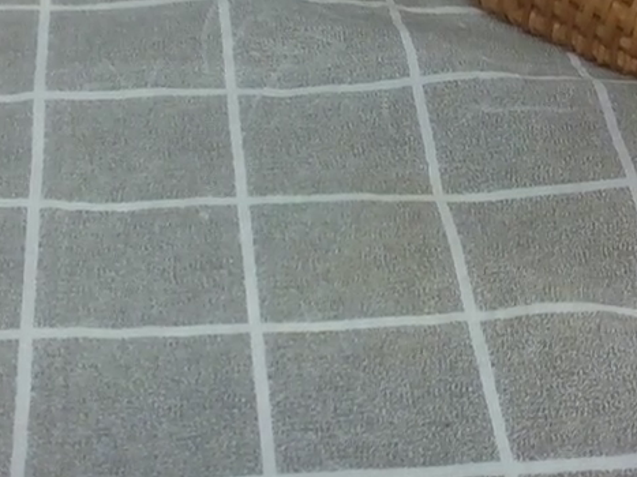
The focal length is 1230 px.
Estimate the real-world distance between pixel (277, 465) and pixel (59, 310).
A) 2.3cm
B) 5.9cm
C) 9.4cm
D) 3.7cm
B
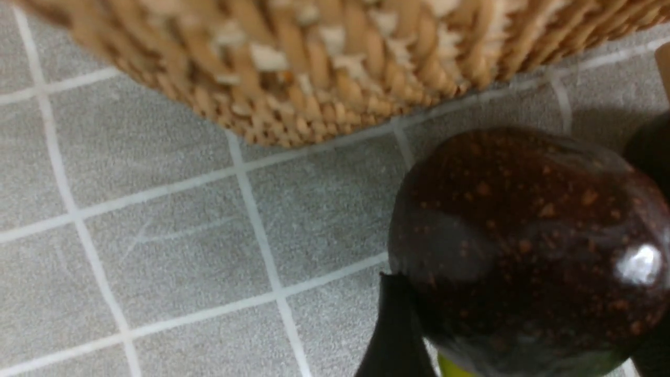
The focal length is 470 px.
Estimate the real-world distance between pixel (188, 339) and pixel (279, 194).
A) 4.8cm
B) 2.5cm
A
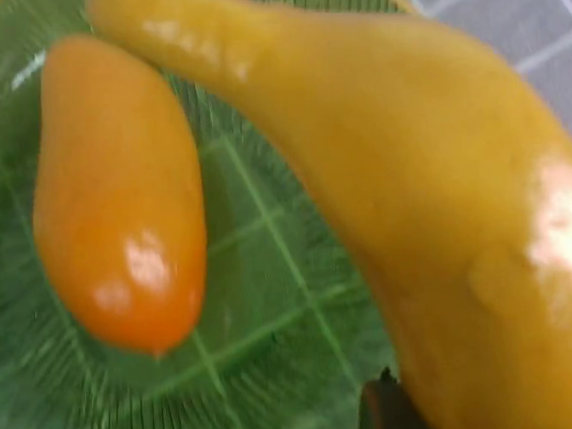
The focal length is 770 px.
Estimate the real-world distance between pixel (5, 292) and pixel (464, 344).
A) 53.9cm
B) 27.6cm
B
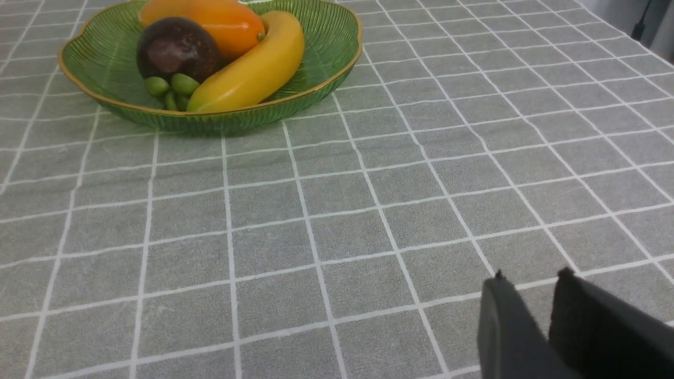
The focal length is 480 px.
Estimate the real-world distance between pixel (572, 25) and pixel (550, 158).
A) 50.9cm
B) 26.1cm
B
